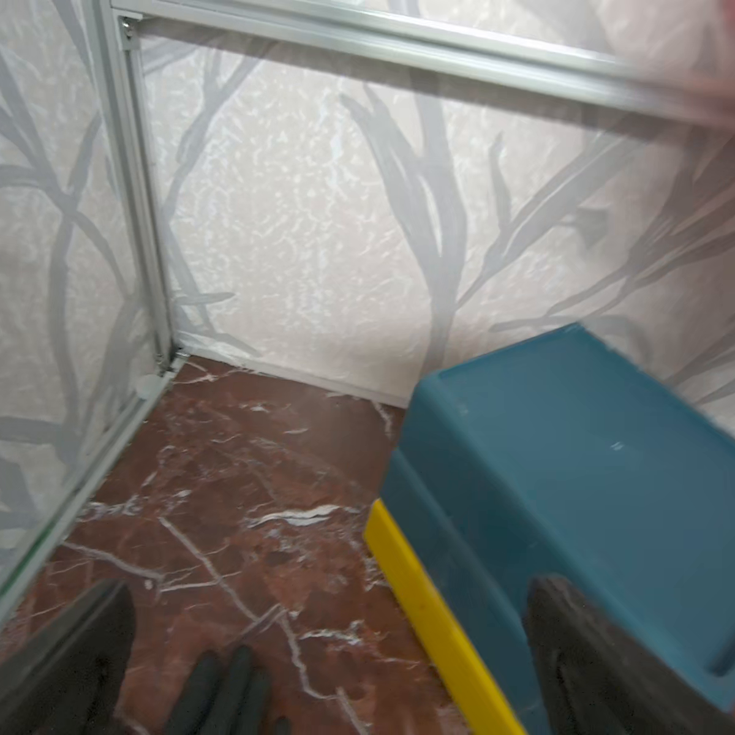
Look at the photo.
Let me know the depth of the black glove at [218, 708]. Give it in centimetres. about 31.2 cm
Which way to the black glove at [218, 708] from the tool tip, left or right? left
Tell me whether the black glove at [218, 708] is above or below the gripper axis in the wrist view, and how far. Give it in centimetres. down by 27.0 cm
